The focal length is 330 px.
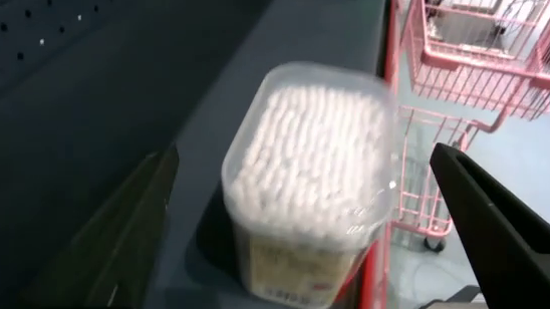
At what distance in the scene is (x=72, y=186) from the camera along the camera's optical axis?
216 millimetres

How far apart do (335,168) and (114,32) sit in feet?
1.084

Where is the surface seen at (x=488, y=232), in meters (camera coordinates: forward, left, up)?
(0.090, -0.060, -0.022)

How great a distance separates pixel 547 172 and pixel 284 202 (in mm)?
1772

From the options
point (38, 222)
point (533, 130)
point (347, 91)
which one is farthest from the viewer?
point (533, 130)

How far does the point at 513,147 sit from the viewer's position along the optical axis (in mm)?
1502

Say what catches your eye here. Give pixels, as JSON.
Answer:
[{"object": "pink cart", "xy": [492, 42]}]

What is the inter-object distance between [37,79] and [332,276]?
30.7 centimetres

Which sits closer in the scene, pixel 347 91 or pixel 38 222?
pixel 347 91

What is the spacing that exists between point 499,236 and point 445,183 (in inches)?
1.22

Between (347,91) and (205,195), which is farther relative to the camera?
(205,195)

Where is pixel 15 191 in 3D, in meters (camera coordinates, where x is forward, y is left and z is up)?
(0.214, 0.168, -0.024)

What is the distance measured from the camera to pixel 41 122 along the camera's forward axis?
0.256 metres

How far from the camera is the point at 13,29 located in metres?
0.281

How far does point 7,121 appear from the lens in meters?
0.255

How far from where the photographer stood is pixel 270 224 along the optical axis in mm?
103

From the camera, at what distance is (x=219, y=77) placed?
0.288 meters

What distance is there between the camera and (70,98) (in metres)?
0.275
